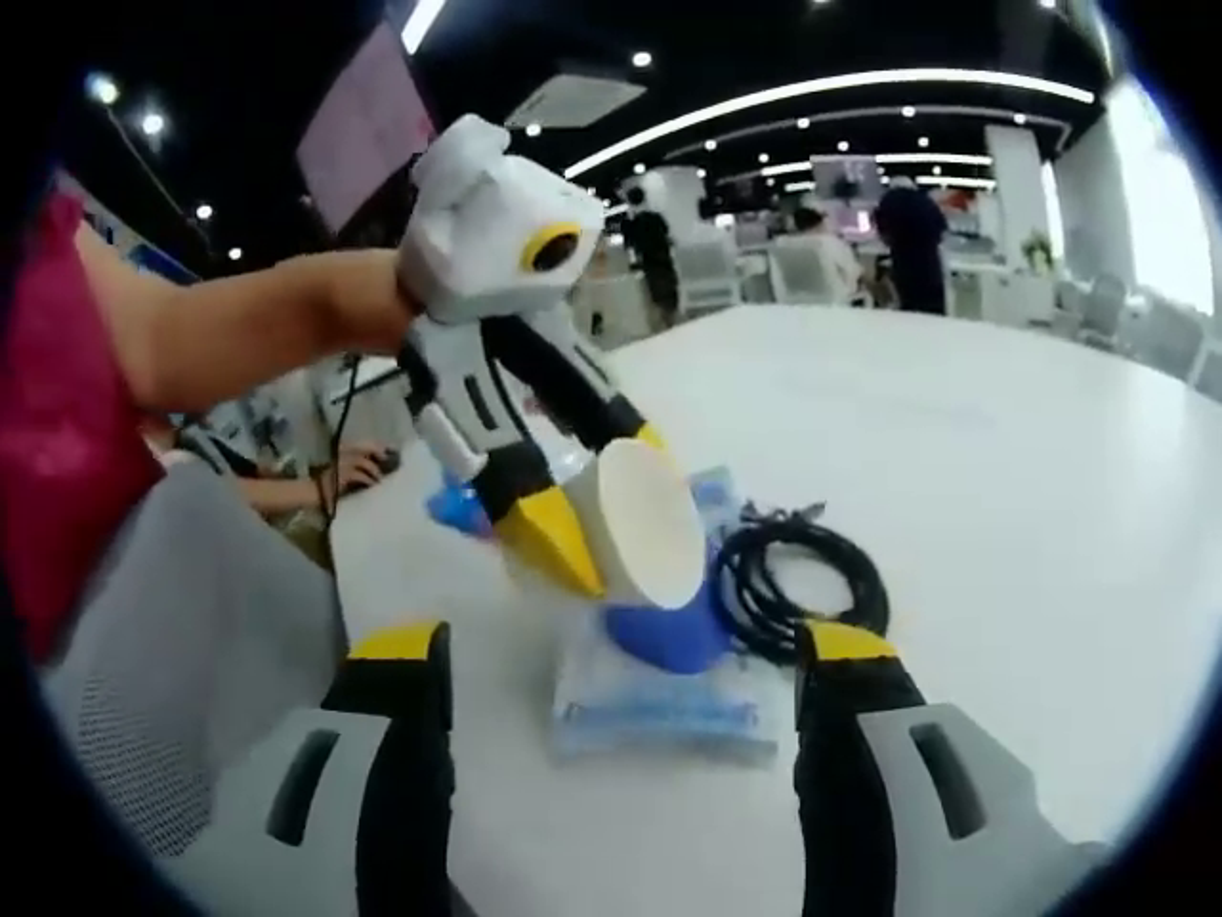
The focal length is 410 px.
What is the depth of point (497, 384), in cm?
15.7
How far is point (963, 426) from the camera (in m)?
0.32
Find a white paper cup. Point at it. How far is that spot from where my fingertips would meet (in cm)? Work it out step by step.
Where the fingertips would meet: pixel (652, 615), depth ≈ 12.8 cm
White paper cup: pixel (634, 505), depth ≈ 16.1 cm
Ahead = object depth − fingertip depth = 16.1 − 12.8 = 3.3 cm
Right of the fingertips ≈ -0.5 cm
Down from the fingertips ≈ -3.3 cm
Total distance = √(ahead² + right² + down²) = √(3.3² + (-0.5)² + (-3.3)²) = 4.7 cm
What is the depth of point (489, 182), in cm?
11.8
